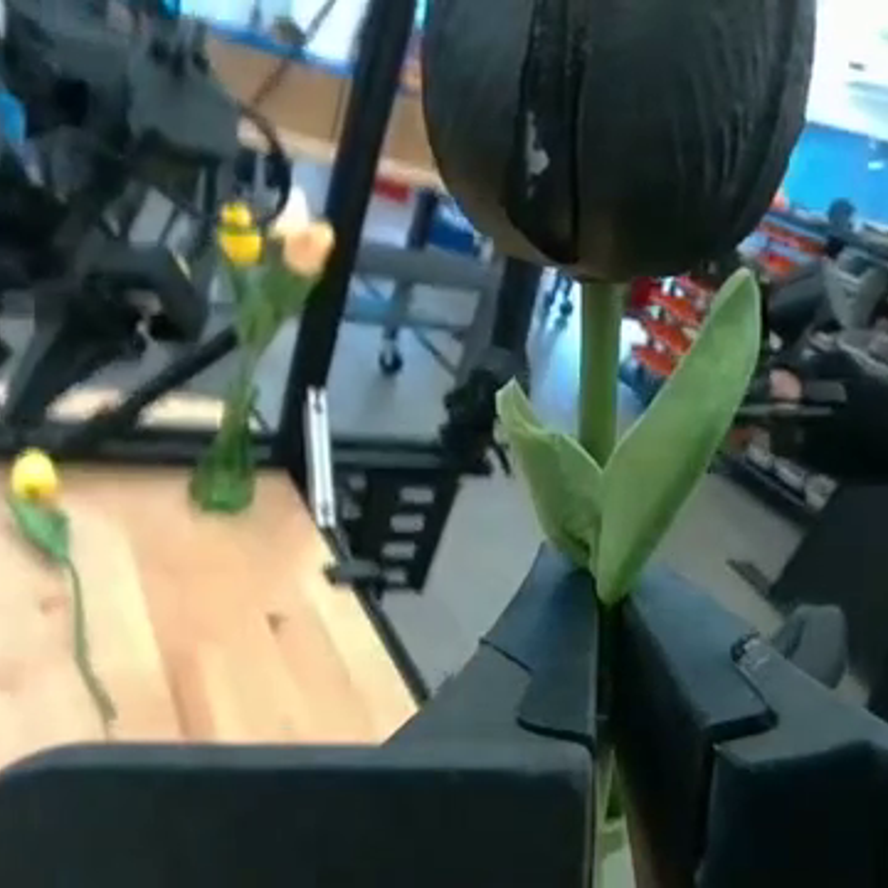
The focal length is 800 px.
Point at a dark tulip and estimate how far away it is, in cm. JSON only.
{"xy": [615, 124], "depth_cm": 8.2}
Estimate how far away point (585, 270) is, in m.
0.094
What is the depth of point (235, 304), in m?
0.736
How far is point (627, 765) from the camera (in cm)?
8.8
